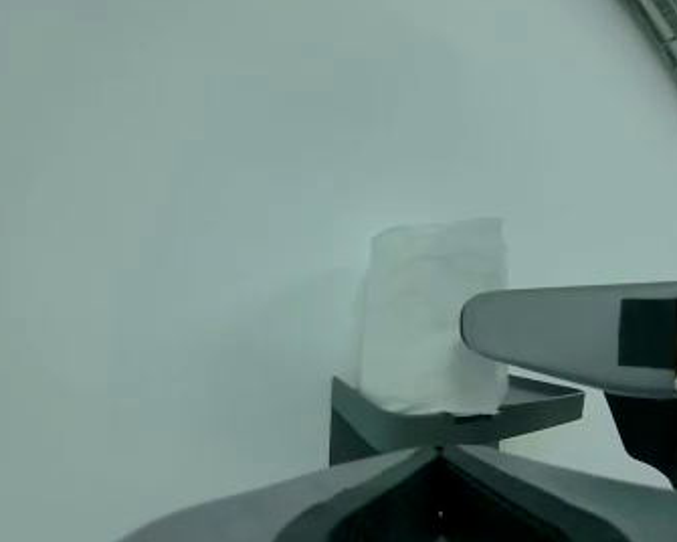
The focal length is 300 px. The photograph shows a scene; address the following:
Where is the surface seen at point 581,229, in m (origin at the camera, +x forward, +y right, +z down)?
(0.327, 0.322, -0.065)

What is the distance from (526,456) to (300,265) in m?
0.310

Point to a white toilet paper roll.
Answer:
[431,312]

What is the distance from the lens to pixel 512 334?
3.54 inches

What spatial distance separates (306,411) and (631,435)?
0.665 ft

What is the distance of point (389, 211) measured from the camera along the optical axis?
0.797ft

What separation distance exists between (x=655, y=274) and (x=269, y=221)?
72.4 centimetres

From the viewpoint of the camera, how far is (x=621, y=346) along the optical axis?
0.058m

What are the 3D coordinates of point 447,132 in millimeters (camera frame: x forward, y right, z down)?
(272, 99, -138)

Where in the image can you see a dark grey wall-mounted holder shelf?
(389, 425)

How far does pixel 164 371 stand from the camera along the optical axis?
0.186m

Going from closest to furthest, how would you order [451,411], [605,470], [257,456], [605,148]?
[451,411] → [257,456] → [605,470] → [605,148]

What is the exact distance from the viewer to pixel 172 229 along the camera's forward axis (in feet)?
0.650

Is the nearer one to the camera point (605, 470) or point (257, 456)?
point (257, 456)

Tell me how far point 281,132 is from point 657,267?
0.740 metres

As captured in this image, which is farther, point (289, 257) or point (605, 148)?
point (605, 148)

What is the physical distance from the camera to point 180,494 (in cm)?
17.5

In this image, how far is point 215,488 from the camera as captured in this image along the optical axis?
0.597 feet

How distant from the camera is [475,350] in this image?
0.105m
